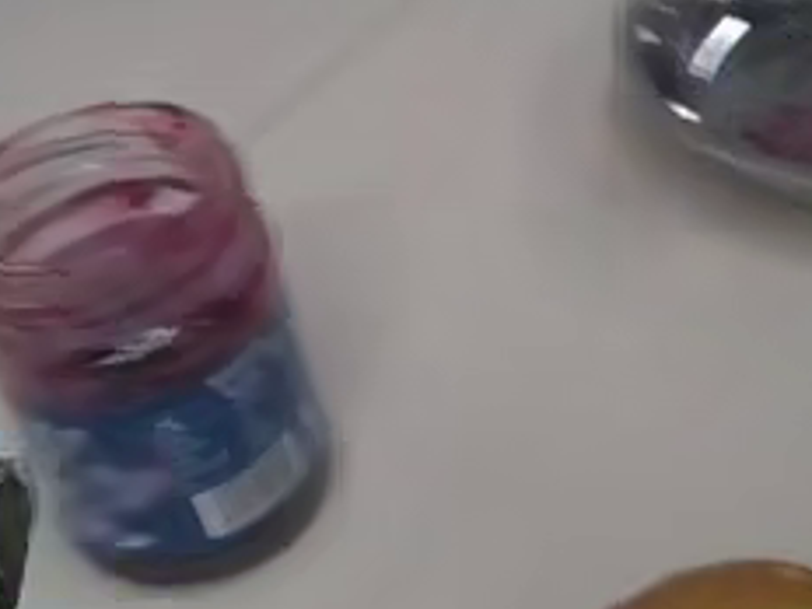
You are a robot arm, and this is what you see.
To push the jam jar out of the shot without it ever being centred, should the camera turn left or right?

Right.

Would turning the camera to the left make the jam jar drift toward the edge of the frame?

No.

